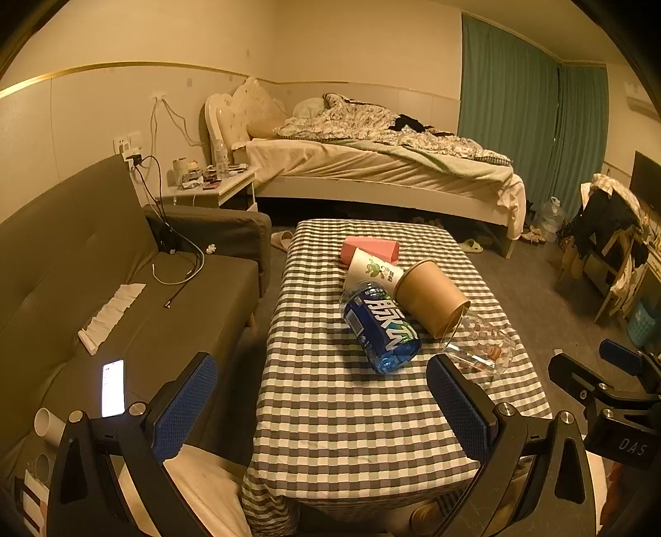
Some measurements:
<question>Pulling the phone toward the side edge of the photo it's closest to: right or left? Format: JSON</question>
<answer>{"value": "left"}</answer>
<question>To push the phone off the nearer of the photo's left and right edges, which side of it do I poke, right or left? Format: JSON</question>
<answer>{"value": "right"}</answer>
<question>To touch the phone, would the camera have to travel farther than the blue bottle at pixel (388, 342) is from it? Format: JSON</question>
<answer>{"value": "yes"}</answer>
